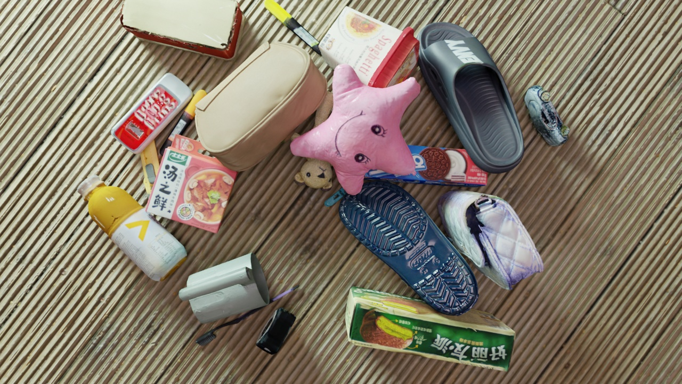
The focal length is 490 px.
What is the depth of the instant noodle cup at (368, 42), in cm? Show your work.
Edge pixels: (324, 35), (416, 65)
Physical size ≈ 14.8 cm
Size in the image = √((416 - 324)² + (65 - 35)²) = 97 px
Distance from the camera = focal length × physical size / size in the image = 490 × 14.8 / 97 = 74.8 cm
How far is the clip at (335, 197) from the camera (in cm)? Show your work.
Edge pixels: (325, 206), (344, 190)
Physical size ≈ 4.0 cm
Size in the image = √((344 - 325)² + (206 - 190)²) = 25 px
Distance from the camera = focal length × physical size / size in the image = 490 × 4.0 / 25 = 78.4 cm
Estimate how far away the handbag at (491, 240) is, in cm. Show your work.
Edge pixels: (450, 191), (511, 289)
Physical size ≈ 16.8 cm
Size in the image = √((511 - 450)² + (289 - 191)²) = 115 px
Distance from the camera = focal length × physical size / size in the image = 490 × 16.8 / 115 = 71.6 cm
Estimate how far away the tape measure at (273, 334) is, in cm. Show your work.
Edge pixels: (288, 311), (265, 351)
Physical size ≈ 7.3 cm
Size in the image = √((288 - 265)² + (351 - 311)²) = 46 px
Distance from the camera = focal length × physical size / size in the image = 490 × 7.3 / 46 = 77.8 cm
